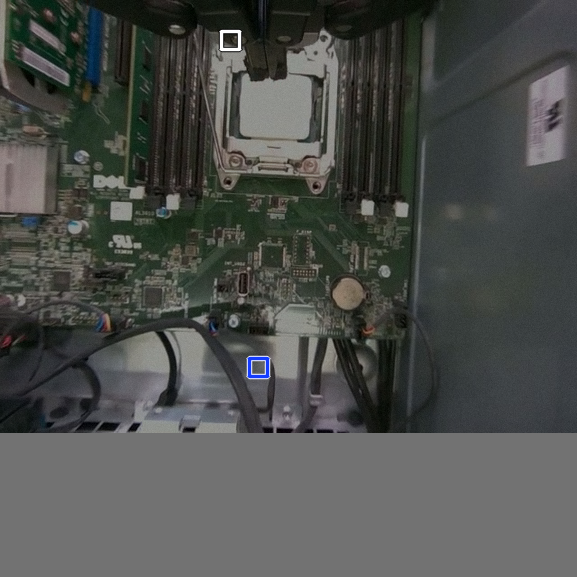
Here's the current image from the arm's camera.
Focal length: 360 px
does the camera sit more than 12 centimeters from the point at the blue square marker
Yes.
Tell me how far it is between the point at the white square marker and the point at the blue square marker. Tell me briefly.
Around 20.6 centimeters, point to point.
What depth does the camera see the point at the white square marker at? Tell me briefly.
10.8 centimeters or so.
